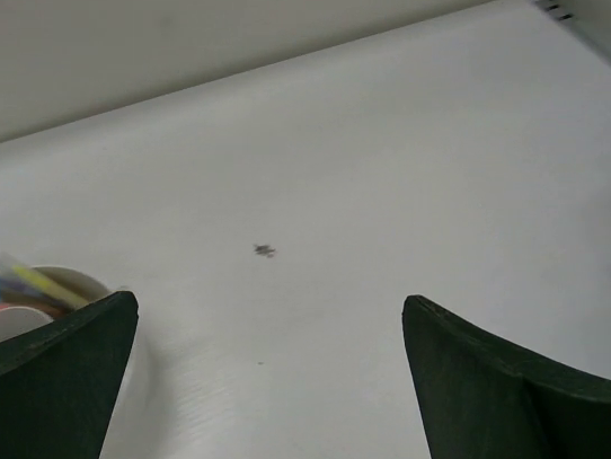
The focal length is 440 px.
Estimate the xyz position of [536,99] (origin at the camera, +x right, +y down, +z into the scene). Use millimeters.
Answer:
(318, -178, 630)

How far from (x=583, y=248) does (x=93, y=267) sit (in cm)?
52.7

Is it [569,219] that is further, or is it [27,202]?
[569,219]

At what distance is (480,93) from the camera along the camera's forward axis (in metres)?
0.626

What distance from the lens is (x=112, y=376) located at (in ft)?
0.415

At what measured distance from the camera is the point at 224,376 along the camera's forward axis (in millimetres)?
384

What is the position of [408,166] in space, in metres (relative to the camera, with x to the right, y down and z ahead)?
(0.123, -0.075, 0.539)

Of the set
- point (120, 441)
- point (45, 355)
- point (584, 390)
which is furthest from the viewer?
point (120, 441)

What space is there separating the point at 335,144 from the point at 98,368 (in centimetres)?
46.0

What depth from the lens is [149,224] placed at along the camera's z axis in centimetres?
45.8

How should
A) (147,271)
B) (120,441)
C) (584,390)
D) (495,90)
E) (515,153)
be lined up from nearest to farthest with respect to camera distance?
1. (584,390)
2. (120,441)
3. (147,271)
4. (515,153)
5. (495,90)

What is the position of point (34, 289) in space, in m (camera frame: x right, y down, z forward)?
(-0.205, 0.045, 0.318)

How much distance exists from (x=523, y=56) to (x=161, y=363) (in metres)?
0.658

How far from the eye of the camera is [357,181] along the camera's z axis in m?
0.519

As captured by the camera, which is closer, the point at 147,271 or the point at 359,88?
the point at 147,271

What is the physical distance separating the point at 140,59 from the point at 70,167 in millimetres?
149

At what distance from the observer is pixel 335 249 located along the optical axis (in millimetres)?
467

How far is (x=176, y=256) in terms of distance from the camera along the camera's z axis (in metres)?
0.442

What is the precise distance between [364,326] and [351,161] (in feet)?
0.674

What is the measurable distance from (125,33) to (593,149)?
58.8 centimetres

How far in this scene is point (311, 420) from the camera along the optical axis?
1.225ft

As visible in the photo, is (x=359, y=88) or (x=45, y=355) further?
(x=359, y=88)

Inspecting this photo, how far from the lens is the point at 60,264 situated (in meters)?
0.423
